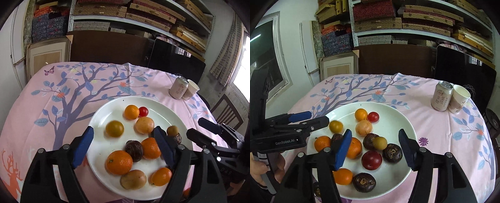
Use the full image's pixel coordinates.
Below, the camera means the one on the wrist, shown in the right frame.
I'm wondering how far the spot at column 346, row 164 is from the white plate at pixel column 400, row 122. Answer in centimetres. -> 16 cm or so.
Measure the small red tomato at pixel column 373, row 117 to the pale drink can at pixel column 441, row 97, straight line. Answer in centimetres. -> Looks like 22 cm.
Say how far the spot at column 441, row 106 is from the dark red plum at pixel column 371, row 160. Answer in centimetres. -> Just about 27 cm.
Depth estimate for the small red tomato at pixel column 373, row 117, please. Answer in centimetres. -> Estimated at 25 cm.
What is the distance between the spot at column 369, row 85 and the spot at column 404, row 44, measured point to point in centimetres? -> About 75 cm apart.
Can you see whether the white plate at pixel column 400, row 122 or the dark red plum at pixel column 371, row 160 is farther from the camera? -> The more distant is the white plate.
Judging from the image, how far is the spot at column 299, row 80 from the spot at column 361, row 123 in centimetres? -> Approximately 132 cm.
